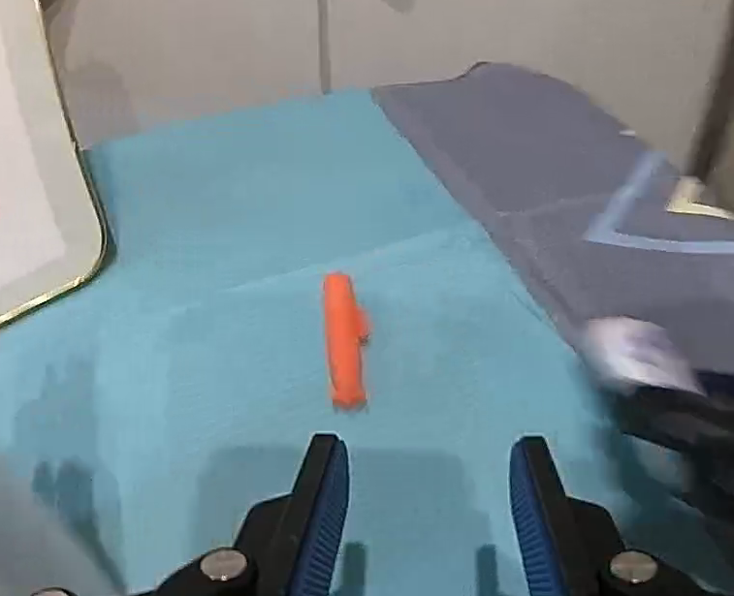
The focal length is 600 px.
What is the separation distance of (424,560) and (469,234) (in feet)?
0.555

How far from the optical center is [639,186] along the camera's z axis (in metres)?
0.324

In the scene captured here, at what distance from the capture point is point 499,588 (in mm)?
168

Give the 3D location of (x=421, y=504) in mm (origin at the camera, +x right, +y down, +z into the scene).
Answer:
(17, 70, 193)

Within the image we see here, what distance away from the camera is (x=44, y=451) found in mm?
210

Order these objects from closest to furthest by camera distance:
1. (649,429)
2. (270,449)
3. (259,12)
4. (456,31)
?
(649,429), (270,449), (259,12), (456,31)

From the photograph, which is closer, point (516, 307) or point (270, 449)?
point (270, 449)

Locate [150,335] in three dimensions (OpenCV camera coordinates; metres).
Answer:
(-0.097, 0.016, 0.252)

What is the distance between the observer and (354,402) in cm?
22.2

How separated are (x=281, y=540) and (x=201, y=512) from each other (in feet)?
0.399

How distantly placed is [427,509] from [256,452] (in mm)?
65

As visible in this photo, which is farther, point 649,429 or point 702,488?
point 649,429

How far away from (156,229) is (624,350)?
241mm

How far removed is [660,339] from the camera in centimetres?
20.0

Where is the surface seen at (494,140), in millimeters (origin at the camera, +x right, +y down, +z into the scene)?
(81, -102, 366)

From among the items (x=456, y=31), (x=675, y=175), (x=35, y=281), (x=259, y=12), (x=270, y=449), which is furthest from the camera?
(x=456, y=31)

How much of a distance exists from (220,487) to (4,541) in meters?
0.091

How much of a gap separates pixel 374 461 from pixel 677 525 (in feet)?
0.364

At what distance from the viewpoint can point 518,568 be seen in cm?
17.3

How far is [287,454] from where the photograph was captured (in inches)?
8.25

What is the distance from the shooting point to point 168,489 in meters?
0.199

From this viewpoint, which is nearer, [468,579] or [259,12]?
[468,579]

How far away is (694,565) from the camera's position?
0.539 feet
